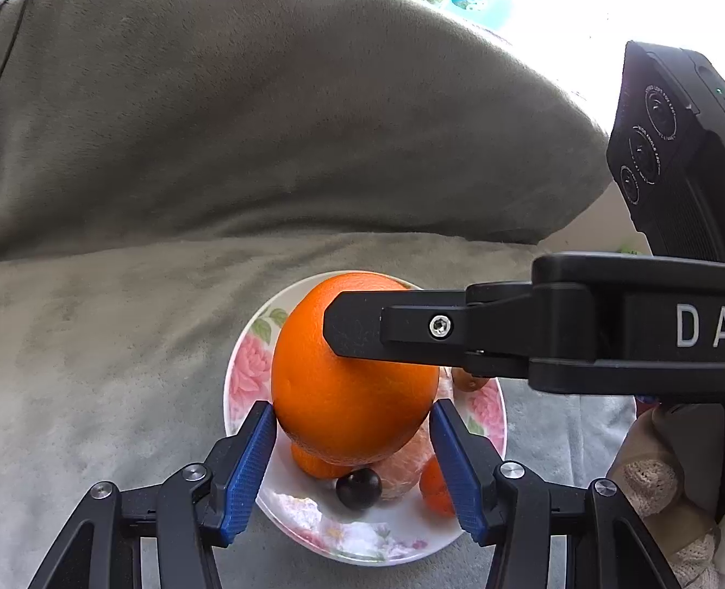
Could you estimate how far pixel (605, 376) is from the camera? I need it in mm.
~37 mm
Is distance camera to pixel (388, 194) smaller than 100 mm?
no
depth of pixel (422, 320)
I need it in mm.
~74 mm
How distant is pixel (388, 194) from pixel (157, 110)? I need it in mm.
~196 mm
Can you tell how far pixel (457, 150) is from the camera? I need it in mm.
~254 mm
